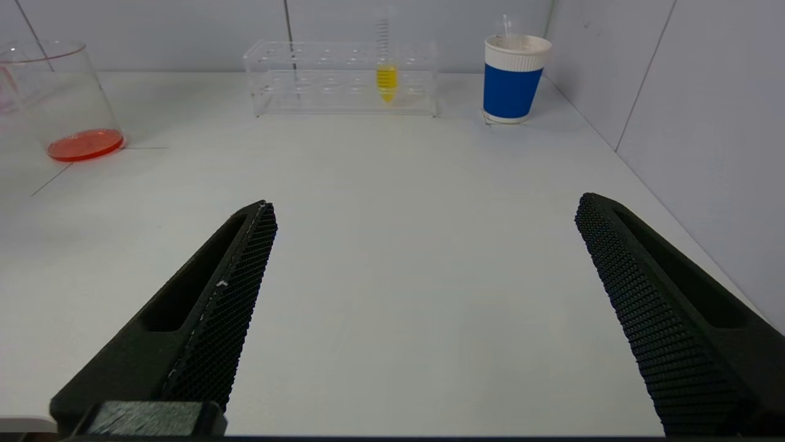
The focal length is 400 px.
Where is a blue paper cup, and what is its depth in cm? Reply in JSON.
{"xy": [513, 65], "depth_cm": 44.9}
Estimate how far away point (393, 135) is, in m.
0.475
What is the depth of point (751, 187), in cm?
27.8
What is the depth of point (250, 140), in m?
0.463
